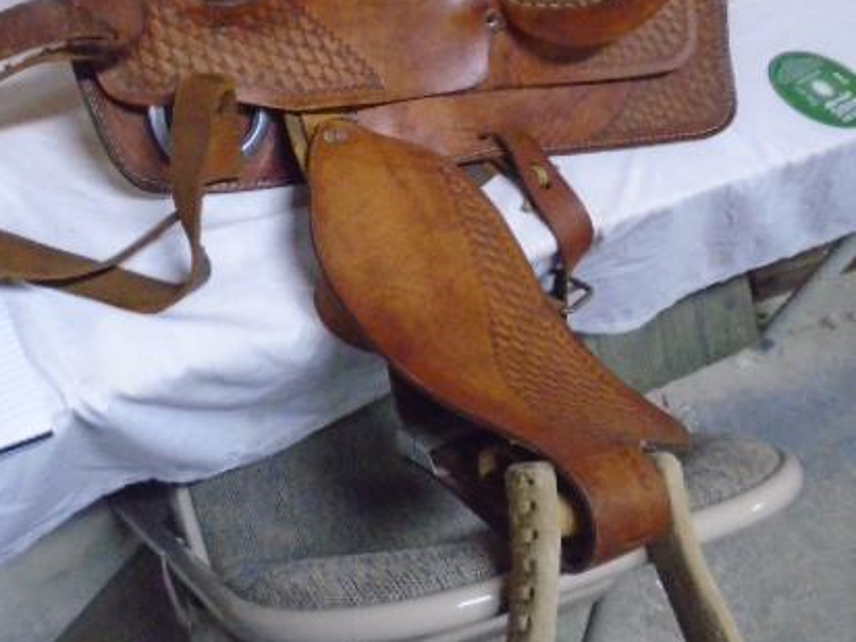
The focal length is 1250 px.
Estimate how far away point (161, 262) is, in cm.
69.0
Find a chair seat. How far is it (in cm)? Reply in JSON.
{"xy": [383, 518], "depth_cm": 77.7}
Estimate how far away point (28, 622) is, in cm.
99.9
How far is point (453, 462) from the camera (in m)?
0.629
